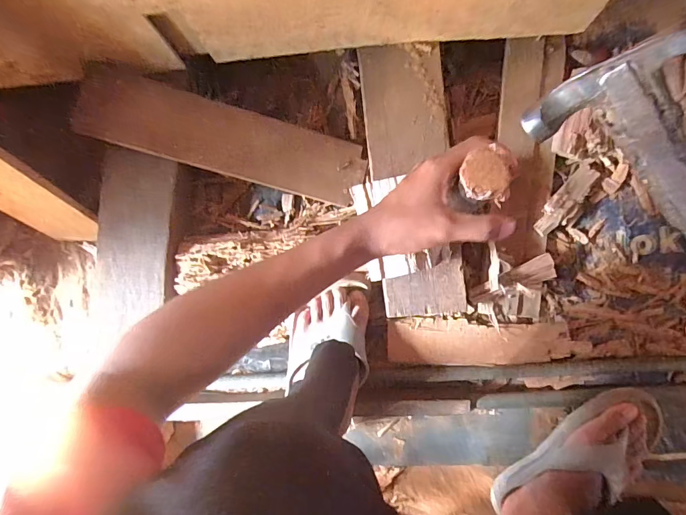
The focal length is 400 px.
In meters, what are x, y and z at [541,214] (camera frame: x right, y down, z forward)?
(0.297, -0.065, 0.591)

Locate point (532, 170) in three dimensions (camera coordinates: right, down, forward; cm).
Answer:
(28.3, -13.0, 58.9)

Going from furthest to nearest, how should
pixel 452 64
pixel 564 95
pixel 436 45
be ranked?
pixel 452 64 > pixel 436 45 > pixel 564 95

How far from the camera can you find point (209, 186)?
615 millimetres

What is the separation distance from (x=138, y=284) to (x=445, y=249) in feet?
1.486

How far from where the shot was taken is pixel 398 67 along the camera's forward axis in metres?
0.555

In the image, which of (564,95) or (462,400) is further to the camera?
(462,400)

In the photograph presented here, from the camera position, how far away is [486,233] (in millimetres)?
339

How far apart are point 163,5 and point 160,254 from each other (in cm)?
32.2

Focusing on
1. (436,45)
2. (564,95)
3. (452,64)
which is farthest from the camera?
(452,64)

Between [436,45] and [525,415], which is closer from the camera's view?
[436,45]

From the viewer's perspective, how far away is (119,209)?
581 mm

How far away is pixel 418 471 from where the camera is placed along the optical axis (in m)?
0.646

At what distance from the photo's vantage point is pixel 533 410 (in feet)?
1.999

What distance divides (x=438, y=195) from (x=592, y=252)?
39.7 centimetres

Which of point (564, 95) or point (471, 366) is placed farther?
point (471, 366)

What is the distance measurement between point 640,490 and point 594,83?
61.6 centimetres

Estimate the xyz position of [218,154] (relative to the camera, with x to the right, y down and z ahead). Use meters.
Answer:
(-0.186, -0.154, 0.588)

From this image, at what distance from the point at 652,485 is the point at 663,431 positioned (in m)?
0.079

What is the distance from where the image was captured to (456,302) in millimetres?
568

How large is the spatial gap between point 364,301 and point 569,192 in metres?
0.342

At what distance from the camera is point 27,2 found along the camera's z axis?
0.460 m

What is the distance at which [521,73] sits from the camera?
1.940 ft
